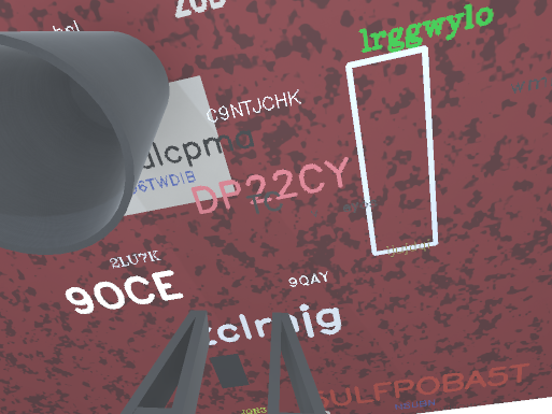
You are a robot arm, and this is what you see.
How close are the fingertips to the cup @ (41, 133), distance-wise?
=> 15.4 centimetres in a straight line.
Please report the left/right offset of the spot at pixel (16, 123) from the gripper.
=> Close to 11.1 centimetres to the left.
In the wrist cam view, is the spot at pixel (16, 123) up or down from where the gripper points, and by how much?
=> 1.3 centimetres up in the wrist view.
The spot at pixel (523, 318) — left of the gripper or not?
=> No.
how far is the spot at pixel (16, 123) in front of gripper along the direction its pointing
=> Approx. 10.2 centimetres.
